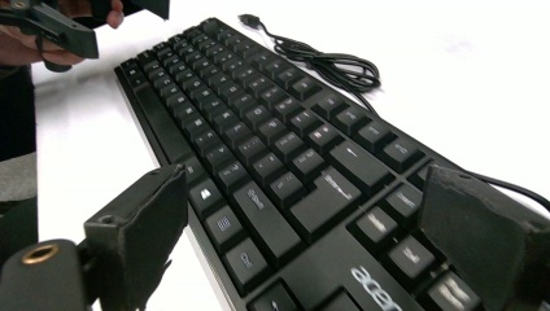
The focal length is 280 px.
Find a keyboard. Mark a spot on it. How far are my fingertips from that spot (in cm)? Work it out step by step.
Where the fingertips would meet: at (296, 177), depth ≈ 11.2 cm
Keyboard: at (306, 171), depth ≈ 15.4 cm
Forward = object depth - fingertip depth = 15.4 - 11.2 = 4.2 cm
Right of the fingertips ≈ 0.9 cm
Down from the fingertips ≈ 0.0 cm
Straight-line distance = √(forward² + right² + down²) = √(4.2² + 0.9² + 0.0²) = 4.3 cm
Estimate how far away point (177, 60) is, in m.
0.273
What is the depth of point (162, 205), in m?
0.074
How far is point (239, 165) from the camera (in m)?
0.169
